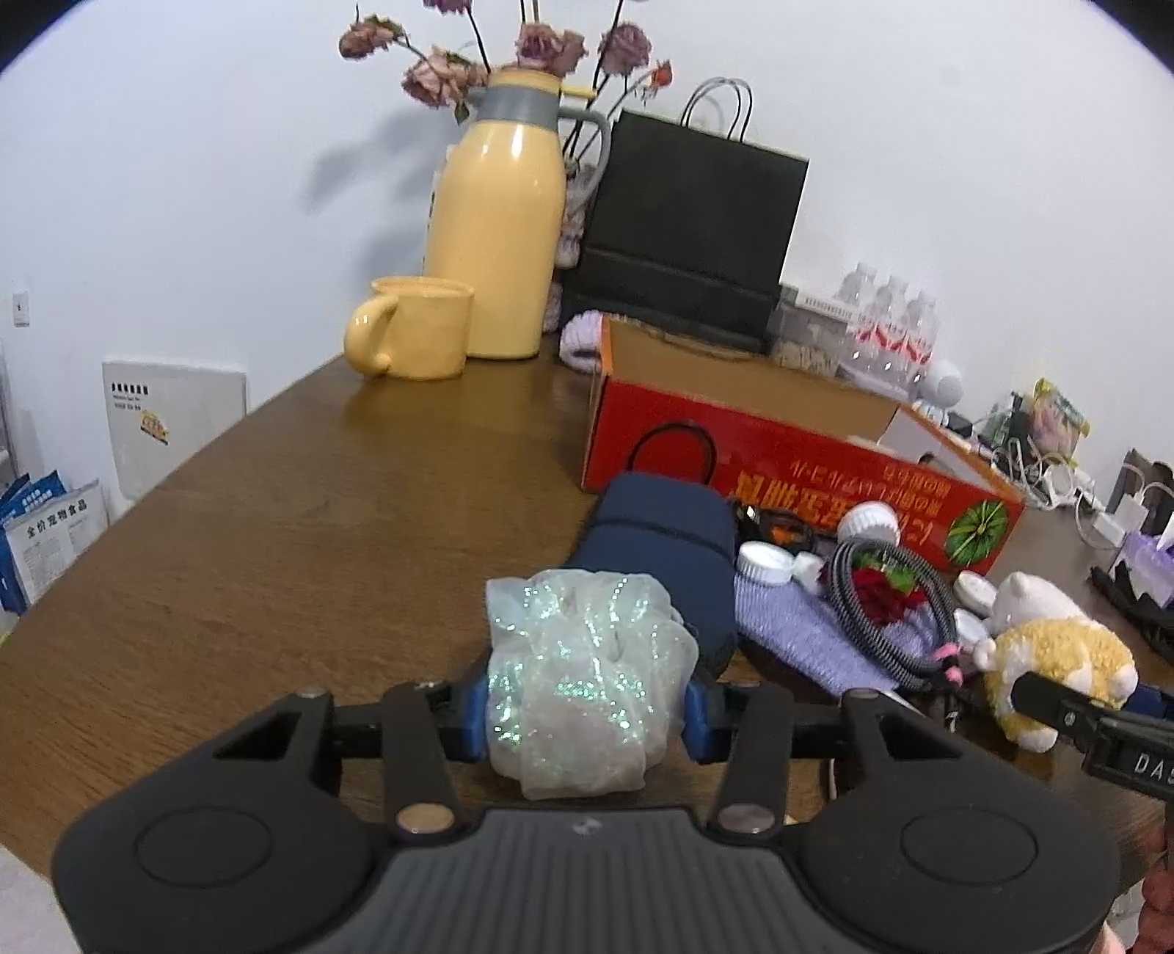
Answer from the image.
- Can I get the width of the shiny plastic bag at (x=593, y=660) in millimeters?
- 46 mm
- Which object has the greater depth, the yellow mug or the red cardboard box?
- The yellow mug
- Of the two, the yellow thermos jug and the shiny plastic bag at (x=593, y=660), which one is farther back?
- The yellow thermos jug
